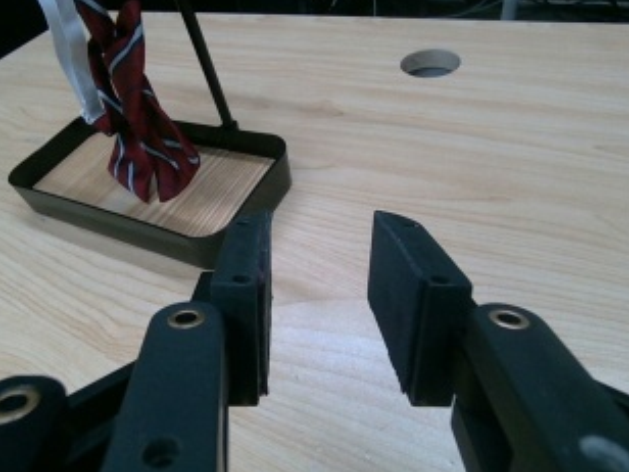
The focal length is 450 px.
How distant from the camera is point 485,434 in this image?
0.068 m

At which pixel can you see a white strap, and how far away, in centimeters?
(66,50), 25.3 centimeters

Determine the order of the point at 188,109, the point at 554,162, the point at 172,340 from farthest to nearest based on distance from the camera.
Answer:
1. the point at 188,109
2. the point at 554,162
3. the point at 172,340

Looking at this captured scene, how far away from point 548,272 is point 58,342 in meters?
0.269

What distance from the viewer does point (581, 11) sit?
5.824ft

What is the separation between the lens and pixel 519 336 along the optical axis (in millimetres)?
67

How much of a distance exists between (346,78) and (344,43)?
67 millimetres

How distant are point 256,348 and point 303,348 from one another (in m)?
0.152

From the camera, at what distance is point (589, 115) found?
313 millimetres

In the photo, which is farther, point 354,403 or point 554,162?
point 554,162

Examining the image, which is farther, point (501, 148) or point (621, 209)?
point (501, 148)

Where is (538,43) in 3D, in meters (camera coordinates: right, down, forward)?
(0.188, -0.162, 0.385)

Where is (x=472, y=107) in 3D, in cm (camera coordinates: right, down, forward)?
(11.7, -9.6, 33.7)

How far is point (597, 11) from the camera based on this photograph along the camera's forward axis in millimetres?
1750

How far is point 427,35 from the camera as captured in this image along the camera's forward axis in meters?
0.423

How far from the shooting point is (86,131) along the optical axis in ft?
1.198

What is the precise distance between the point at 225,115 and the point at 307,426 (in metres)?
0.206

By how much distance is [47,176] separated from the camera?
34.0 cm
